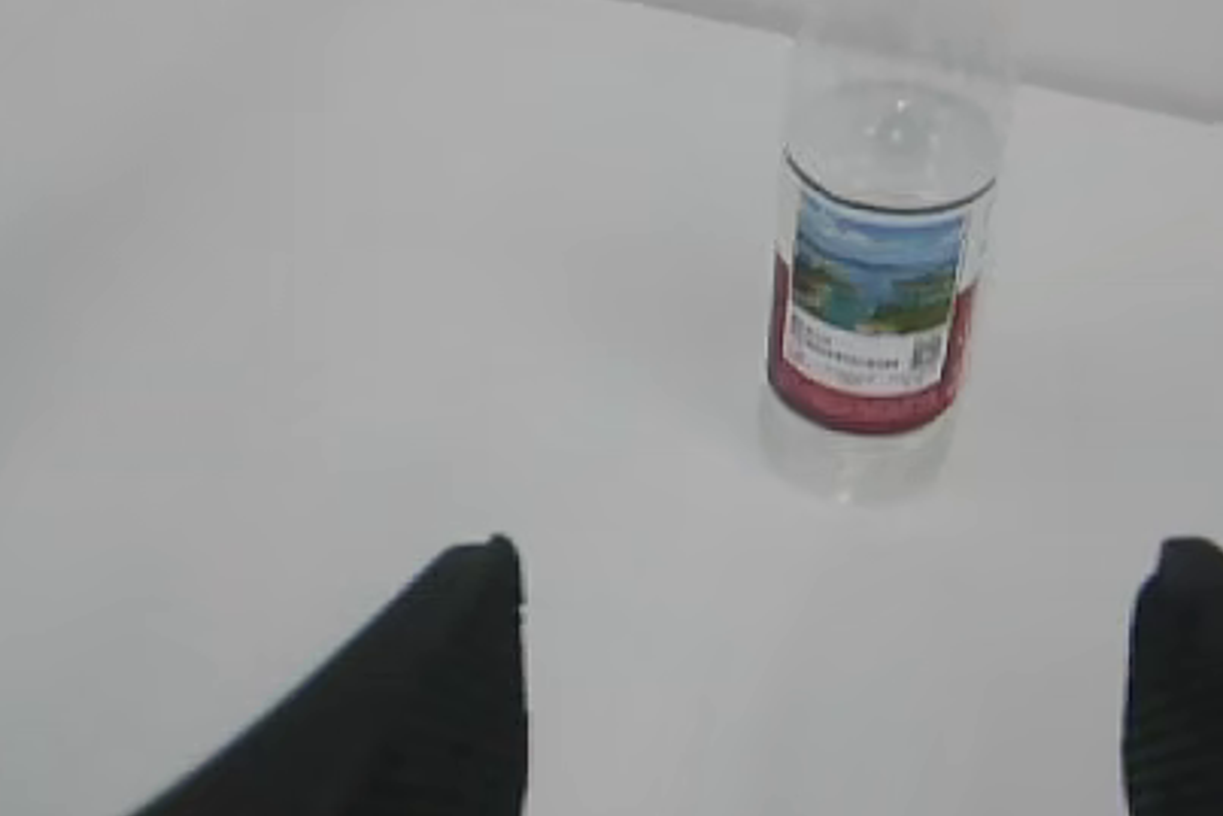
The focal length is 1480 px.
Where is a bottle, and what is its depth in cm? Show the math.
Location: (902, 77)
Opposite edges: (783, 142), (1000, 163)
Apparent size = sqrt((1000 - 783)^2 + (163 - 142)^2) = 218 px
Real size: about 6.0 cm
Distance = focal length * real size / apparent size = 1480 * 6.0 / 218 = 40.7 cm
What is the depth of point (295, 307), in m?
0.518
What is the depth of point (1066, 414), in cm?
51.2
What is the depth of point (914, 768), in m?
0.406
